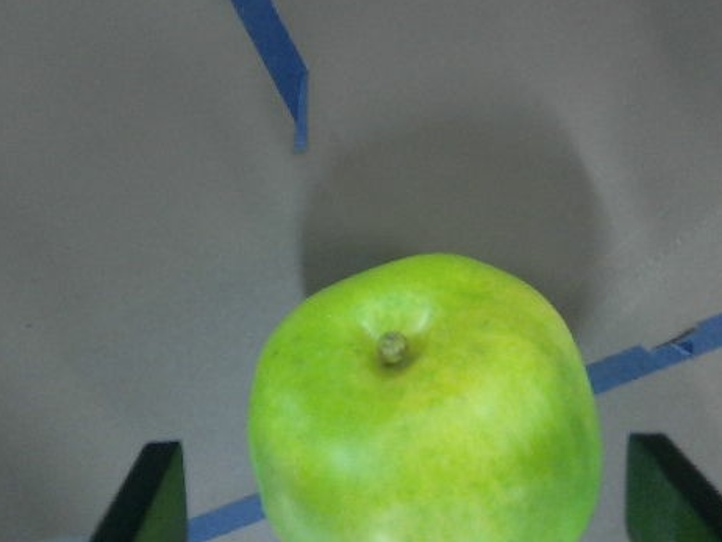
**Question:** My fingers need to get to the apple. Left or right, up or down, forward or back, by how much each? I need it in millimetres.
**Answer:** 4 mm to the right, 10 mm up and 11 mm back

